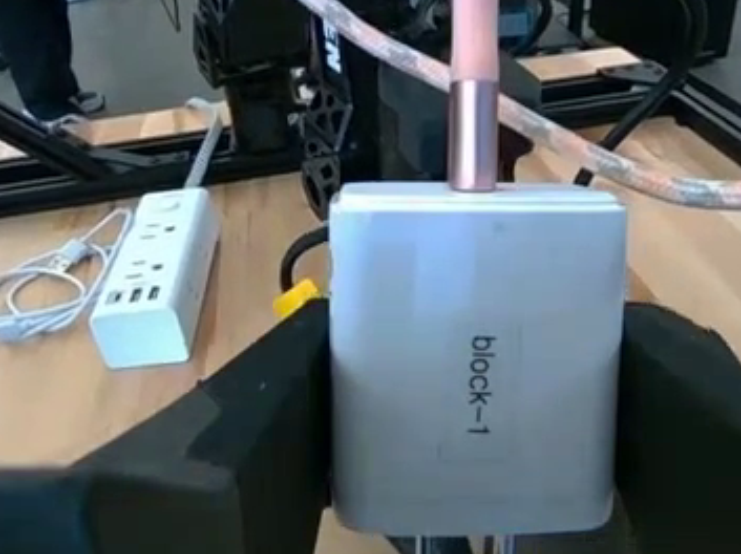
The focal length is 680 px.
the white adapter @ x=479, y=275 grip opening	36mm.
